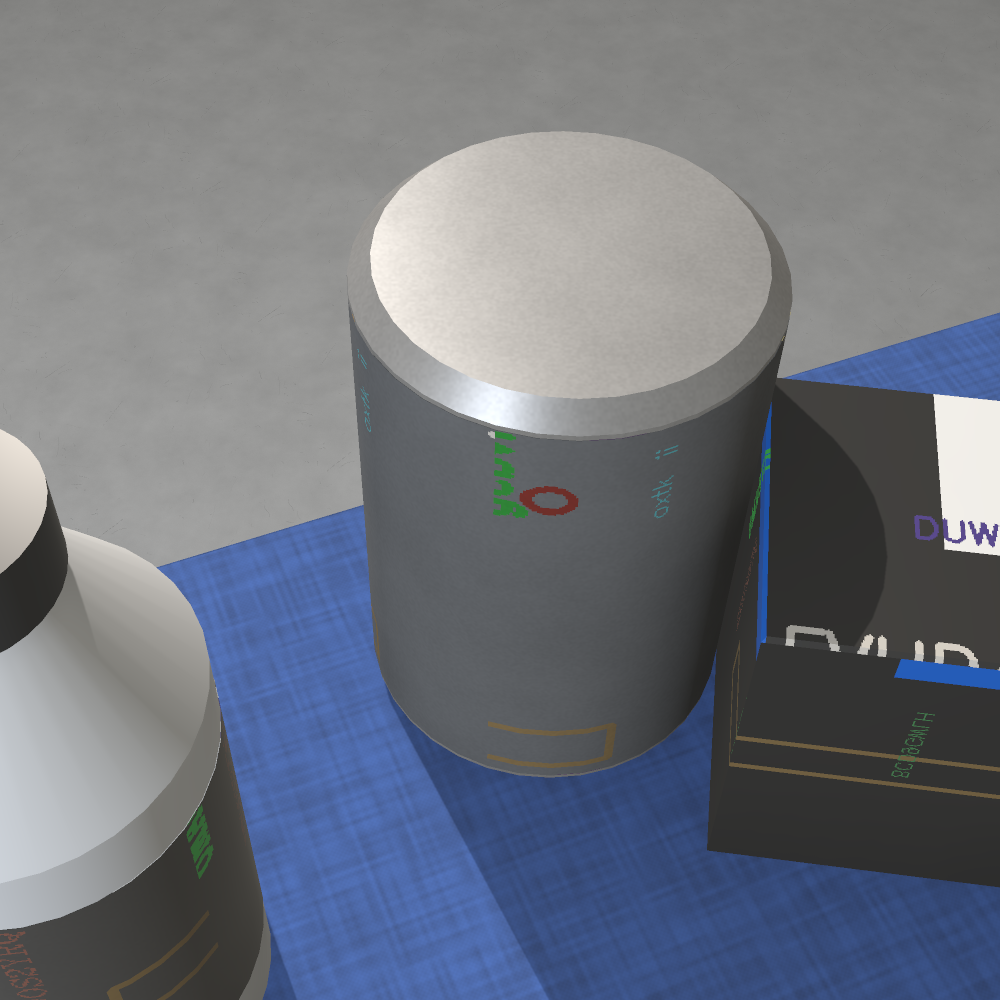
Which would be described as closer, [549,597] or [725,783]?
[549,597]

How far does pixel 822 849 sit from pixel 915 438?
82 millimetres

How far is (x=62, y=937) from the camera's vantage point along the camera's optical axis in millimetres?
214

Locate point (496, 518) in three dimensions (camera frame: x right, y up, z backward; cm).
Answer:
(-0.1, -0.3, -25.1)

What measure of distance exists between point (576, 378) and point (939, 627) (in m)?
0.074

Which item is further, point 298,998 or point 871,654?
point 298,998

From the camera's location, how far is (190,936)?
238 millimetres

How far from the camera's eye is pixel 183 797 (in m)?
0.215

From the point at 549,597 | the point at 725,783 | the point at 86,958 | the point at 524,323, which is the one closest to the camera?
the point at 86,958

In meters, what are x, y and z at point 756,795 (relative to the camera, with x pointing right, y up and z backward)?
(0.048, -0.055, -0.286)

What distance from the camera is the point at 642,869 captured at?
0.303 meters

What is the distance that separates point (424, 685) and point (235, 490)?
1.230m

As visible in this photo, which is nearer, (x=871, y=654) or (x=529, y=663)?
(x=871, y=654)

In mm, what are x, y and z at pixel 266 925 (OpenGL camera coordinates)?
(-43, -79, -285)

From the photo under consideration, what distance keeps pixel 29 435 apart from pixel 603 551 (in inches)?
54.52

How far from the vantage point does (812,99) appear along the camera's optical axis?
193.9 centimetres

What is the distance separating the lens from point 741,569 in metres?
0.298

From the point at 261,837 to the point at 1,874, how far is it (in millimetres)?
110

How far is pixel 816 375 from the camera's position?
39.1 centimetres

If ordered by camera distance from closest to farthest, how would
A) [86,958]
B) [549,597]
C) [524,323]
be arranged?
1. [86,958]
2. [524,323]
3. [549,597]

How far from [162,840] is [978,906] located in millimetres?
166

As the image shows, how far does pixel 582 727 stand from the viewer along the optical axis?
11.69 inches

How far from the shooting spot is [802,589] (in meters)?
0.256
